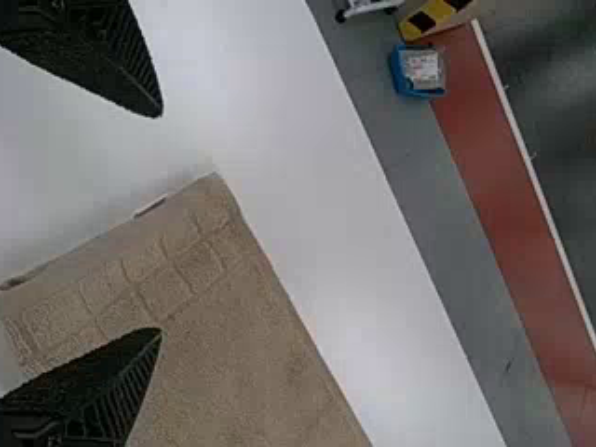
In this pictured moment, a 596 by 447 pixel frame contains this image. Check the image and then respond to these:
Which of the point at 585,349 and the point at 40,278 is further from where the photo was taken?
the point at 585,349

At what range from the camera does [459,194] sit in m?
2.03

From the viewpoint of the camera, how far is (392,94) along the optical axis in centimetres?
183.0

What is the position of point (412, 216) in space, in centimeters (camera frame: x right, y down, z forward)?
(50.8, -2.9, 175.7)

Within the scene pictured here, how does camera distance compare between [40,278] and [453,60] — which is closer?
[40,278]

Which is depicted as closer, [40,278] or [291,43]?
[40,278]

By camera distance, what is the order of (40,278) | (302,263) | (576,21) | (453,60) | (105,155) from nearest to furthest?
(40,278) < (105,155) < (302,263) < (453,60) < (576,21)

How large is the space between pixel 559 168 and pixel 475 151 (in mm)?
1272

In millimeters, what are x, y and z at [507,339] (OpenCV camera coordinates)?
(1109, 617, 2058)

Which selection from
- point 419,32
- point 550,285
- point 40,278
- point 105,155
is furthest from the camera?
point 550,285

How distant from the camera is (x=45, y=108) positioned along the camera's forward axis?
0.26 metres

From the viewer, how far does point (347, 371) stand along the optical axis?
0.37 m

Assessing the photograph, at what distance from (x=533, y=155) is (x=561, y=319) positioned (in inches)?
44.48

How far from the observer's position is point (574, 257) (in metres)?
2.85

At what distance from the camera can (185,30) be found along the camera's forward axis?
1.075 feet

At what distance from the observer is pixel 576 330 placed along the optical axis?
2.63 meters

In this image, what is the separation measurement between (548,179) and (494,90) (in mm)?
823

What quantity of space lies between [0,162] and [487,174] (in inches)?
93.60

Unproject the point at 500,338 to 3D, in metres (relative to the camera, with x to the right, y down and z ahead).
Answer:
(1.047, 0.594, 2.018)

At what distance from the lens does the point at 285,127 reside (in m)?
0.37

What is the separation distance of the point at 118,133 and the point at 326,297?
216mm

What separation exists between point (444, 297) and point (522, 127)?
1.62m

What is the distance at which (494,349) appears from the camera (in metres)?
1.97
